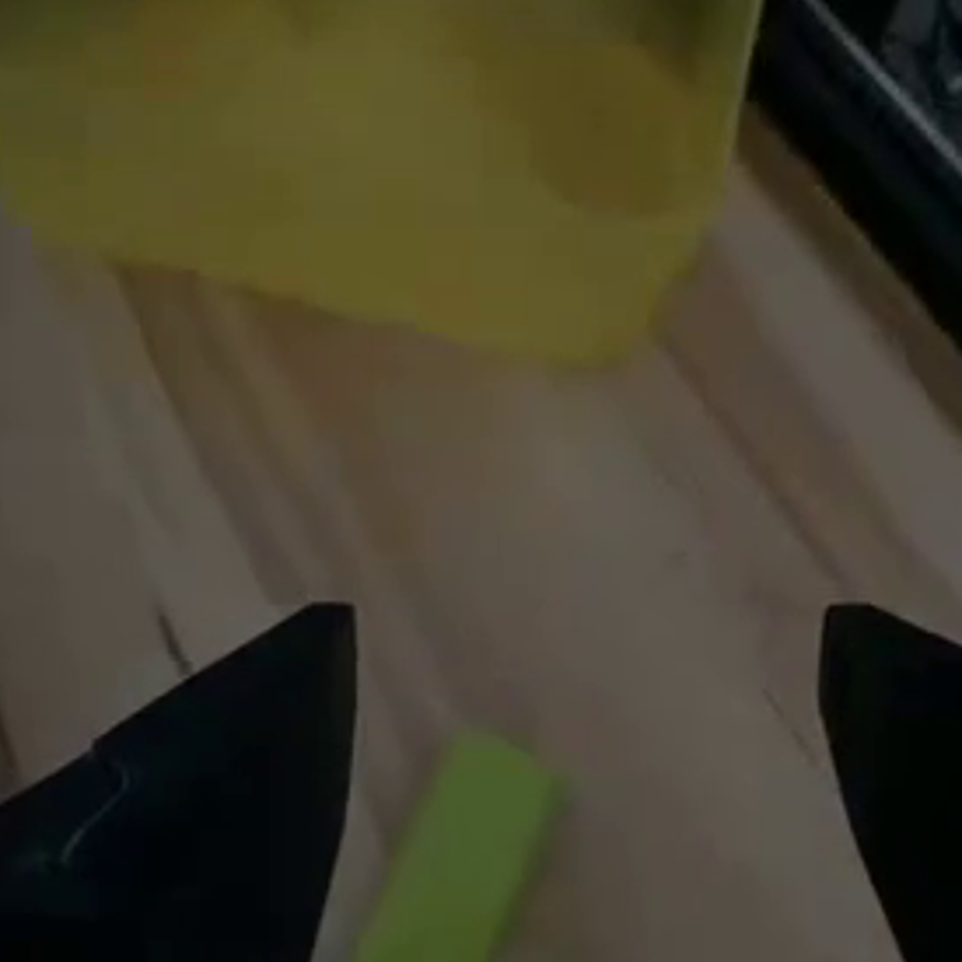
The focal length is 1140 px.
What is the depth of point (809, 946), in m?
0.22
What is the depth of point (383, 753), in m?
0.23
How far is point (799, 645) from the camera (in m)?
0.25
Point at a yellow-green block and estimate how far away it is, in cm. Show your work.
Pixel: (449, 869)
Endpoints: (378, 901), (492, 955)
Span in the image = √((492 - 378)² + (955 - 901)²) = 126 px
True span ≈ 2.4 cm
Distance from the camera = focal length × true span / span in the image = 1140 × 2.4 / 126 = 21.7 cm
